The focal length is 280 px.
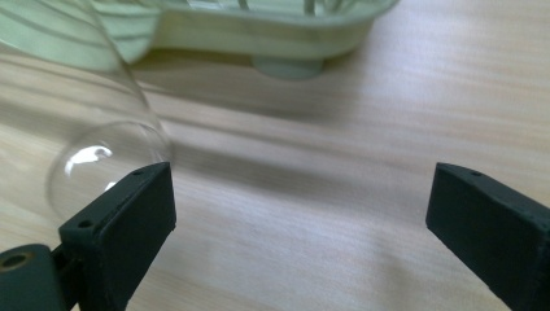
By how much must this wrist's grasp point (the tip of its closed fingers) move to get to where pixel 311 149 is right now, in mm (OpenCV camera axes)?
(10, -9, 31)

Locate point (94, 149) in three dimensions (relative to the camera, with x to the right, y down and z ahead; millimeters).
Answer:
(-96, -3, 148)

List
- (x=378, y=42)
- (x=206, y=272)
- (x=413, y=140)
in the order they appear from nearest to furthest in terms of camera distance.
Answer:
(x=206, y=272) < (x=413, y=140) < (x=378, y=42)

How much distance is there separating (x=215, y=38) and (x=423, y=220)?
0.132 m

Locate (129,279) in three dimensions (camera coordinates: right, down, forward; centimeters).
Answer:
(-3.4, 2.9, 6.5)

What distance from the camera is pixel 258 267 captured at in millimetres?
113

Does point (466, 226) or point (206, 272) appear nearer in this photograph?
point (466, 226)

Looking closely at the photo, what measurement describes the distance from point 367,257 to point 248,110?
0.315 feet

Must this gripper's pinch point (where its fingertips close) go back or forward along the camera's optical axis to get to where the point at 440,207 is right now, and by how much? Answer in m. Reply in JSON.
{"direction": "back", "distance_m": 0.026}

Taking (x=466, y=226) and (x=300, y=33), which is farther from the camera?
(x=300, y=33)

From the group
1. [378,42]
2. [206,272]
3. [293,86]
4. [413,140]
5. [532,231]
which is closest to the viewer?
[532,231]

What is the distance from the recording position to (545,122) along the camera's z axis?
0.487ft

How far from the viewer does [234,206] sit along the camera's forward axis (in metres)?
0.128

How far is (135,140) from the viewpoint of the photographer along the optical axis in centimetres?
15.1

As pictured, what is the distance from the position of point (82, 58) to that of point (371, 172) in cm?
19.8

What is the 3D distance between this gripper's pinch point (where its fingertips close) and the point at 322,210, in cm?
2.6

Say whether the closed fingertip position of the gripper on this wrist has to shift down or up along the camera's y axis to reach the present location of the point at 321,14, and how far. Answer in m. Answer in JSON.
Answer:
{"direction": "up", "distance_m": 0.068}

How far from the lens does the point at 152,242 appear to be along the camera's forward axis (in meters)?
0.076

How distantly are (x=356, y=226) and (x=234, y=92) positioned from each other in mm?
101

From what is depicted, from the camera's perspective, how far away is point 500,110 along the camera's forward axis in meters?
0.154

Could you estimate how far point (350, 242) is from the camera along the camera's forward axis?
0.117m

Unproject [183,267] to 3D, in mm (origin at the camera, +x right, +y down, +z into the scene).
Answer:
(-37, 46, 114)

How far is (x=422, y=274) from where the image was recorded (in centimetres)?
11.0

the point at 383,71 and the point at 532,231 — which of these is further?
the point at 383,71

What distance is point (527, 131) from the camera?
0.478 ft

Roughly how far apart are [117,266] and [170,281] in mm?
57

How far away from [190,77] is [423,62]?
5.79 inches
